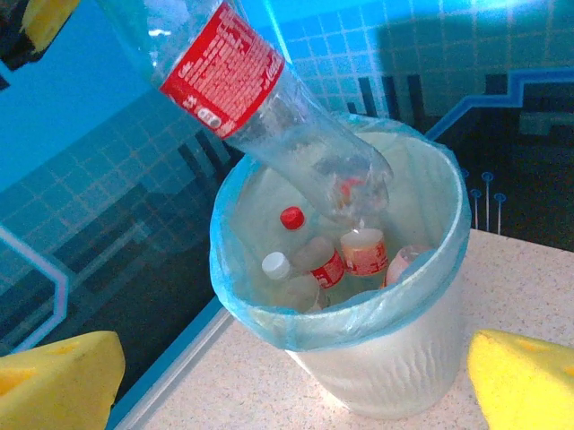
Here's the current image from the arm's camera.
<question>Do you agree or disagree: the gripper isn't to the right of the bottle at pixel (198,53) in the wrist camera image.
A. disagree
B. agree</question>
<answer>A</answer>
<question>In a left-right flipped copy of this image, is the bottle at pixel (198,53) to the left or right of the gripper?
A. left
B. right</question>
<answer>B</answer>
